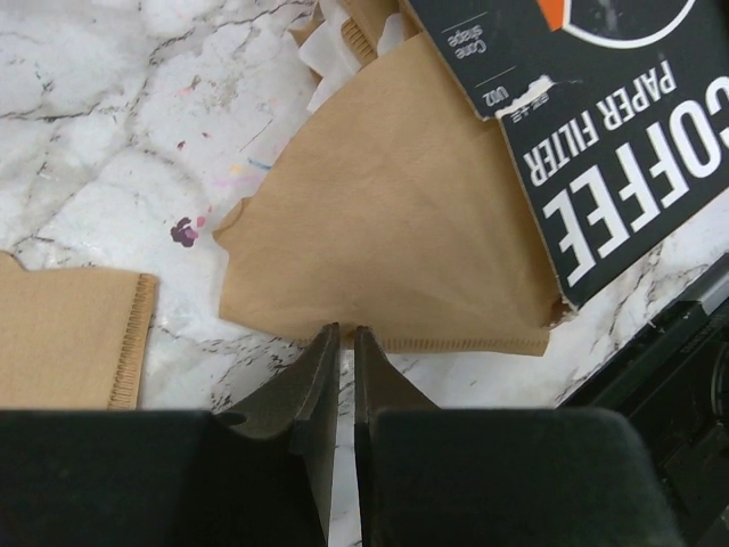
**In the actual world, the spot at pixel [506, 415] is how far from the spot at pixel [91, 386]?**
around 14.5 cm

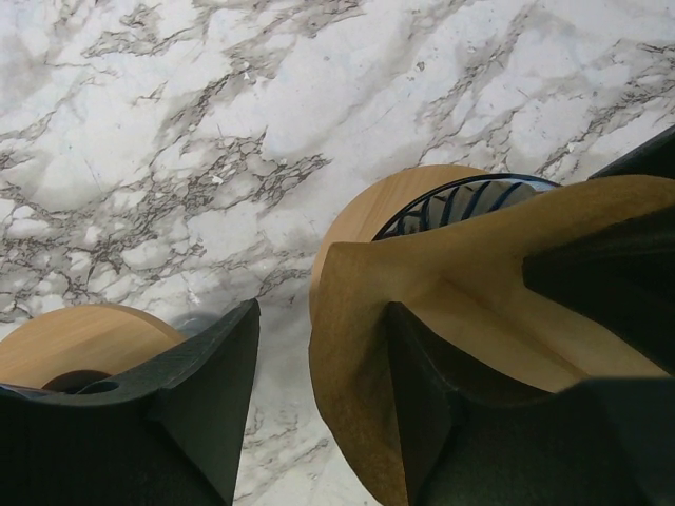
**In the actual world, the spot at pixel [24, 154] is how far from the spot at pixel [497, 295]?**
around 38.3 cm

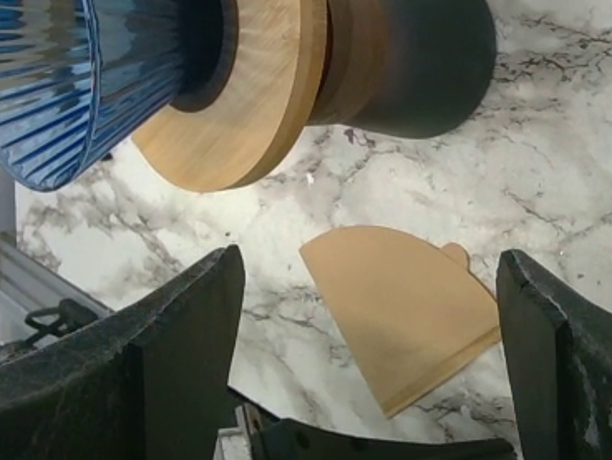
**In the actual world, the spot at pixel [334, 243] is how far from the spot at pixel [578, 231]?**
around 16.2 cm

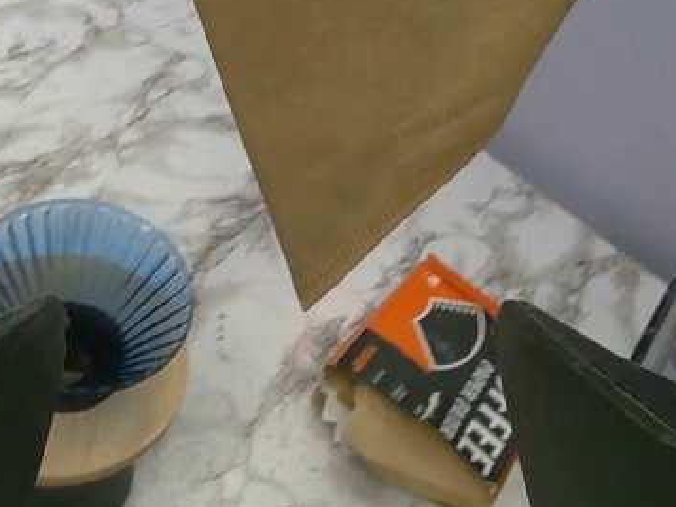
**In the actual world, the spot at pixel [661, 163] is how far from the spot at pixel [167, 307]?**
around 56.7 cm

